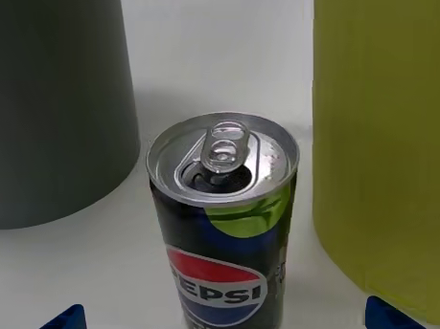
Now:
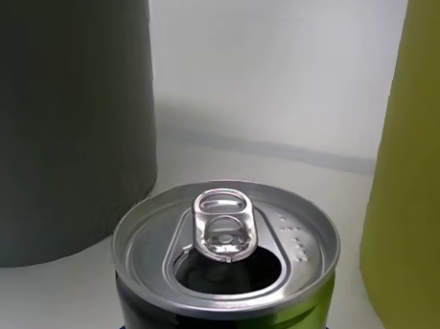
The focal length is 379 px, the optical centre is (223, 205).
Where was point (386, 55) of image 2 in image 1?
hidden
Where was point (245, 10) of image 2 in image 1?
[227, 4]
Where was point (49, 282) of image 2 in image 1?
[52, 237]
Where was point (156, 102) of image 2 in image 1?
[144, 89]
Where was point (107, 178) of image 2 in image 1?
[99, 146]
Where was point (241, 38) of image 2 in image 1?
[222, 29]
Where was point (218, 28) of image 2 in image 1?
[200, 21]
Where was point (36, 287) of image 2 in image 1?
[42, 241]
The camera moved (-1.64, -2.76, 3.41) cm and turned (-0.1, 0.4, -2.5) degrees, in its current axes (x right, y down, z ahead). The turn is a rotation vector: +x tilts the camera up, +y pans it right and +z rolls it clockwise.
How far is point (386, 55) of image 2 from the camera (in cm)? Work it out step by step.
In image 1: hidden, so can't triangulate
Depth ≈ 41.3 cm
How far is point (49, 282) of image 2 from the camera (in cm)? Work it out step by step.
In image 1: (52, 237)
Lens distortion: small
Corrected for the turn = (52, 237) rotated by (0.1, -0.4, 2.5) degrees = (48, 229)
Parallax in y = 229 - 282 = -53 px
Pixels from centre = 229 - 205 = 24 px
Depth = (focal length * move down - pixels from centre * move ahead) / parallax = (379 * (-2.76) - 24 * 3.41) / (-53) = (-1046.04 - 81.84) / (-53) = -1127.88 / (-53) = 21.3 cm
